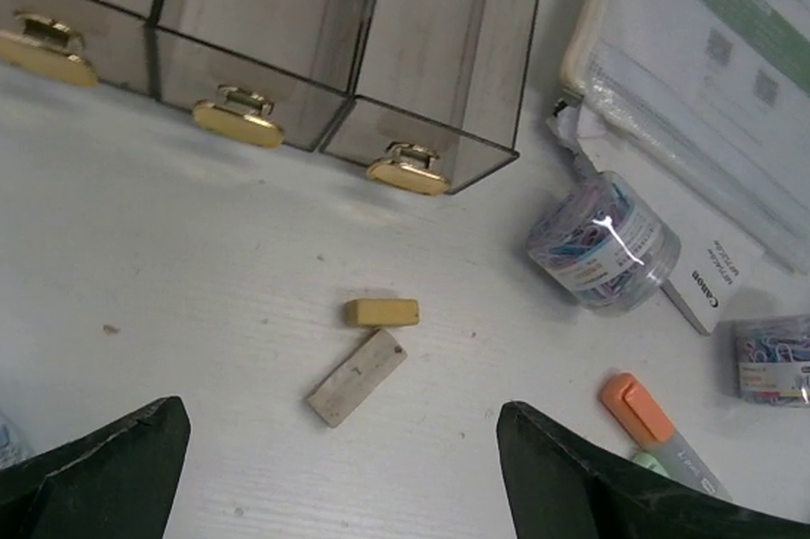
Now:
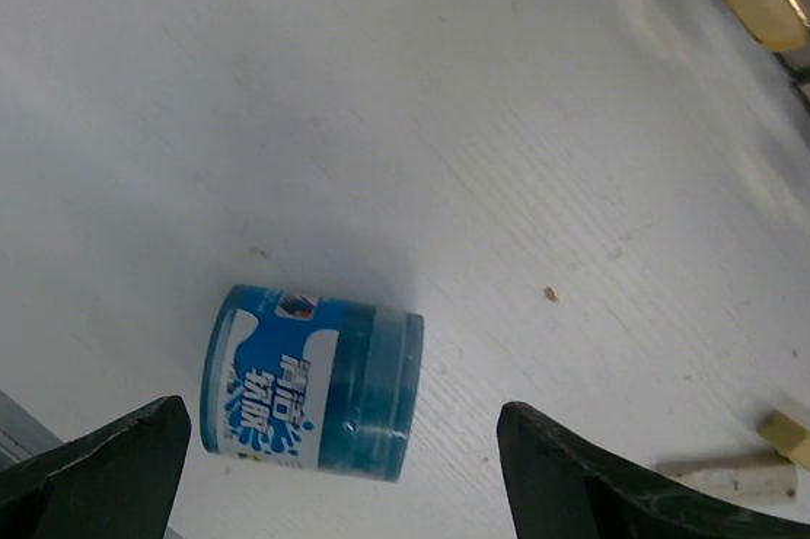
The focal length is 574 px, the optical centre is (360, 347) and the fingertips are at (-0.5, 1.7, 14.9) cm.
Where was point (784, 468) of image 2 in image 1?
[377, 335]
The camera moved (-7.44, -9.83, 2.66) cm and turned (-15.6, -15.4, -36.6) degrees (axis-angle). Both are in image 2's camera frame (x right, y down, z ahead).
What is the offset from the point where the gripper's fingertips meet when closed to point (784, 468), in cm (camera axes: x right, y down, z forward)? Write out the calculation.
Same point in image 1: (377, 335)
Lens distortion: small
Corrected for the turn = (377, 335) rotated by (15.6, 15.4, 36.6) degrees = (586, 245)
Disparity in y = 245 - 468 = -223 px
Pixels from centre = 245 - 347 = -102 px
Depth = (focal length * move down - pixels from centre * move ahead) / disparity = (574 * (-9.83) - (-102) * 2.66) / (-223) = (-5642.42 - (-271.32)) / (-223) = -5371.1 / (-223) = 24.1 cm
Right of the camera ≈ 18.1 cm
Down from the camera ≈ 5.1 cm
From the fingertips = (right, down, depth) - fingertips = (18.1, 5.1, 24.1) - (-0.5, 1.7, 14.9) = (18.6, 3.4, 9.2) cm
Between the fingers? no
